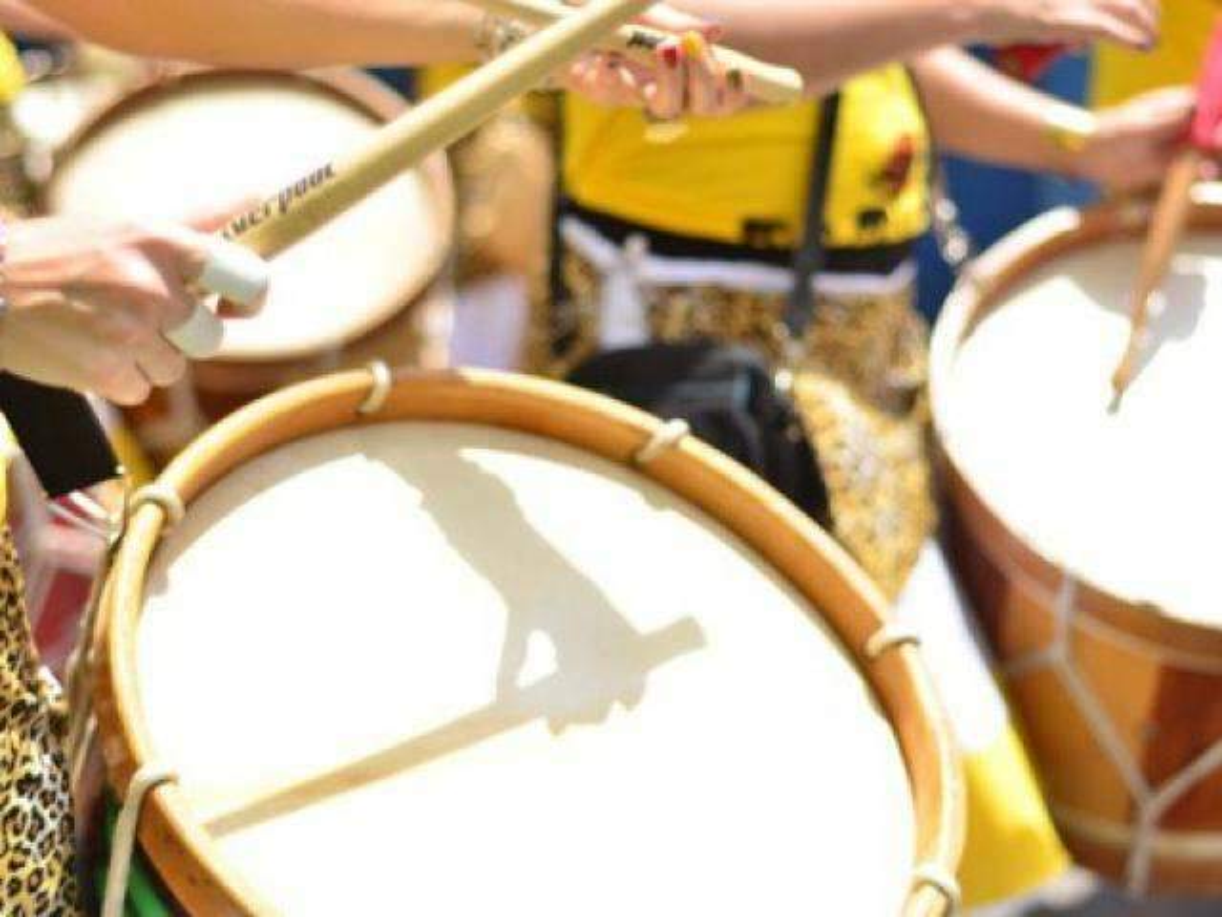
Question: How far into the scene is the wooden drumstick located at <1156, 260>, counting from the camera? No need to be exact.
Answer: roughly 207 cm

